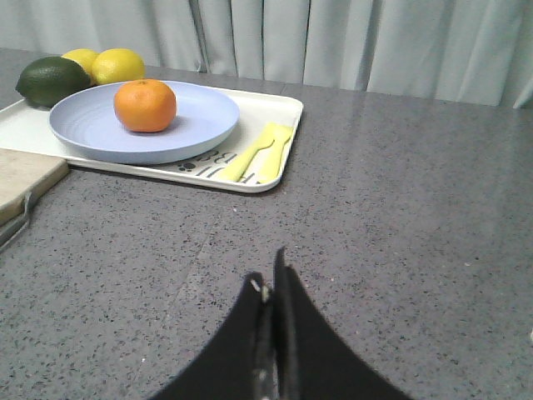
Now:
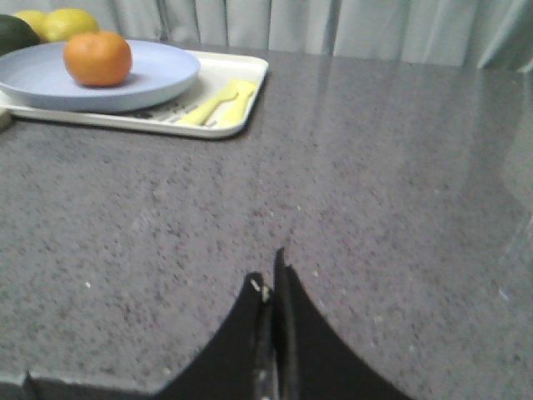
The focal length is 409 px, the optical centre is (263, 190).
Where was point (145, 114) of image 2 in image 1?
[188, 164]
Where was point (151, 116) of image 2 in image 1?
[194, 166]
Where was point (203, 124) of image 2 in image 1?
[242, 177]
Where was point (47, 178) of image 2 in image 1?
[102, 237]
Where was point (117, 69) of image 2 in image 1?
[163, 117]
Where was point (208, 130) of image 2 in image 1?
[247, 186]
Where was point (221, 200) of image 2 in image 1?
[260, 266]
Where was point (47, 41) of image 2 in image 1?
[97, 81]
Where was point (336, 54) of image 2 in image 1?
[369, 90]
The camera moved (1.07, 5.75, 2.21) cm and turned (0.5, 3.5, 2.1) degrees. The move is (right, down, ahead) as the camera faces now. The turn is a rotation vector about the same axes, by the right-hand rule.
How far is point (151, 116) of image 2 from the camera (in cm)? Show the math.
In image 1: (194, 166)
Lens distortion: small
Corrected for the turn = (194, 166) rotated by (-0.5, -3.5, -2.1) degrees = (167, 172)
Parallax in y = 172 − 116 = 56 px
Pixels from centre = 172 − 190 = -18 px
Depth = (focal length × move down − pixels from centre × move ahead) ÷ parallax = (409 × 5.75 − (-18) × 2.21) ÷ 56 = (2351.75 − (-39.78)) ÷ 56 = 2391.53 ÷ 56 = 42.7 cm
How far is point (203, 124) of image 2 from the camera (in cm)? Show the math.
In image 1: (242, 177)
Lens distortion: small
Corrected for the turn = (242, 177) rotated by (-0.5, -3.5, -2.1) degrees = (216, 182)
Parallax in y = 182 − 124 = 58 px
Pixels from centre = 182 − 190 = -8 px
Depth = (focal length × move down − pixels from centre × move ahead) ÷ parallax = (409 × 5.75 − (-8) × 2.21) ÷ 58 = (2351.75 − (-17.68)) ÷ 58 = 2369.43 ÷ 58 = 40.9 cm
